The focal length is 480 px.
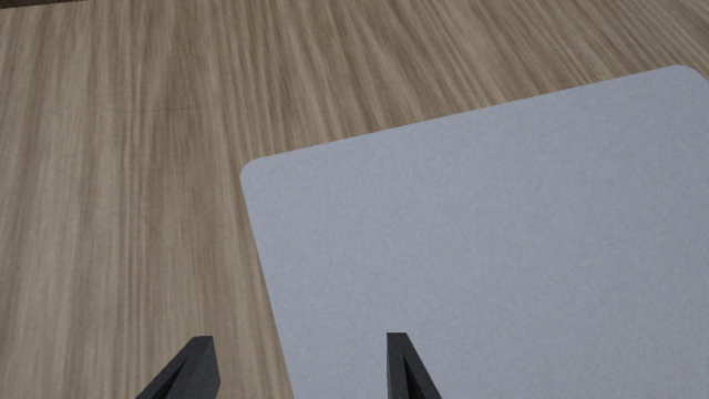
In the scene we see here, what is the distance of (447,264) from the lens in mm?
252

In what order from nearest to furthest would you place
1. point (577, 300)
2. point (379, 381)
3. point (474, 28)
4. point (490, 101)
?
point (379, 381) < point (577, 300) < point (490, 101) < point (474, 28)

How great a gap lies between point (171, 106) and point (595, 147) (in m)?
0.270

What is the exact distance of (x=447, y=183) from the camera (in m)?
0.282

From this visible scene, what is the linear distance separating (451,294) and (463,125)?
0.386ft

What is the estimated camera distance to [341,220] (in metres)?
0.265

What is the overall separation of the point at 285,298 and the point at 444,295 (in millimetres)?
79

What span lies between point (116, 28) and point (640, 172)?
1.213ft

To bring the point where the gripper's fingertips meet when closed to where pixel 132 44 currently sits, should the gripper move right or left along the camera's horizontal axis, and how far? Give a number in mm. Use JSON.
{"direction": "left", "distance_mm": 146}

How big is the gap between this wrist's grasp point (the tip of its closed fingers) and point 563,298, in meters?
0.176

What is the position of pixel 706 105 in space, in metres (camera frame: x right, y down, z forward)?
(0.239, -0.064, 0.328)

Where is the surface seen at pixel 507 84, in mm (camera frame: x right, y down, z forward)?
(106, -80, 336)

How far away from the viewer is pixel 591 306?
0.242 meters

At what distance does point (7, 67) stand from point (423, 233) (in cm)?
30.0

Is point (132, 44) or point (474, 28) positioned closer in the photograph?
point (132, 44)

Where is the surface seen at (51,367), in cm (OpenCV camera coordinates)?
(-13.6, 7.5, 21.7)

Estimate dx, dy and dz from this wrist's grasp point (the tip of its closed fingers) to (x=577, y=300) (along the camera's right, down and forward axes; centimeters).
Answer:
(12.5, 1.4, 13.0)

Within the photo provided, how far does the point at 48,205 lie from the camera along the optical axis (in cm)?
26.6

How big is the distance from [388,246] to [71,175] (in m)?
0.186

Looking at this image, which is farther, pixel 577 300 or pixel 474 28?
pixel 474 28

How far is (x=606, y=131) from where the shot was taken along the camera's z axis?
31.1 centimetres

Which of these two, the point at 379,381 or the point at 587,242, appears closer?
the point at 379,381

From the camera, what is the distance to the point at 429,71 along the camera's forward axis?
341 millimetres

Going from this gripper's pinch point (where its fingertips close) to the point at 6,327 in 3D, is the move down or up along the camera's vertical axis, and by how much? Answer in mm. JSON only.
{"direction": "down", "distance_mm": 23}

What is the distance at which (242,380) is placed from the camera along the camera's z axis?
0.217 meters

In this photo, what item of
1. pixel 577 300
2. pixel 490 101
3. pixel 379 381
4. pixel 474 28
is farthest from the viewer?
pixel 474 28

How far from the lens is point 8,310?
231 millimetres
